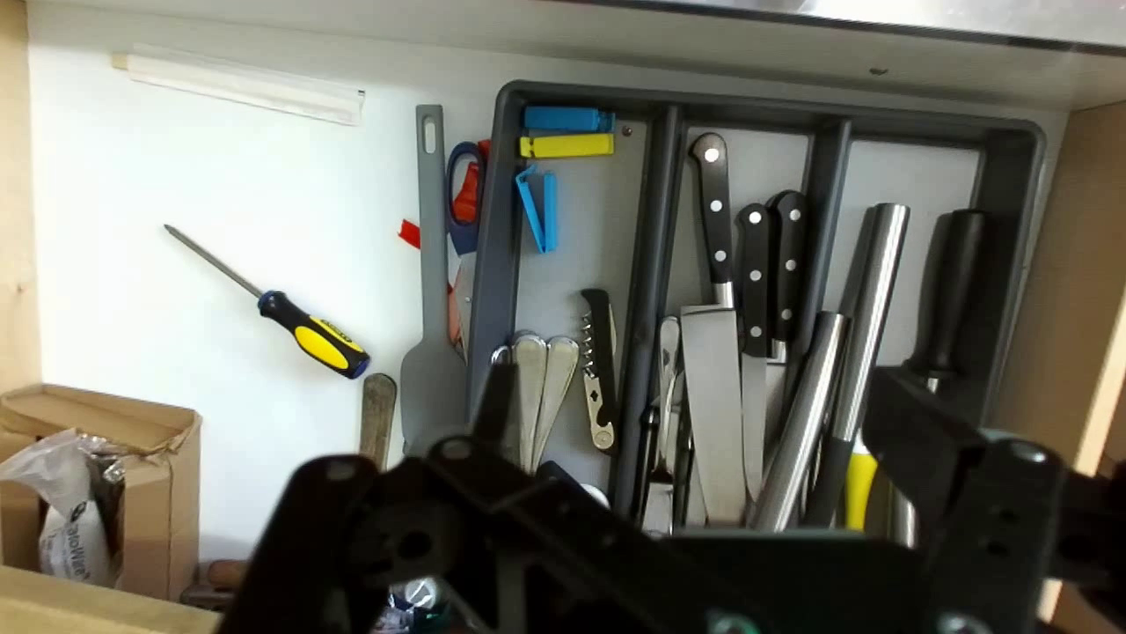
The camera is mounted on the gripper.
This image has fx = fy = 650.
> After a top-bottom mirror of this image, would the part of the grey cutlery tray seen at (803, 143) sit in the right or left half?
right
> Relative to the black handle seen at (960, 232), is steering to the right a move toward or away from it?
toward
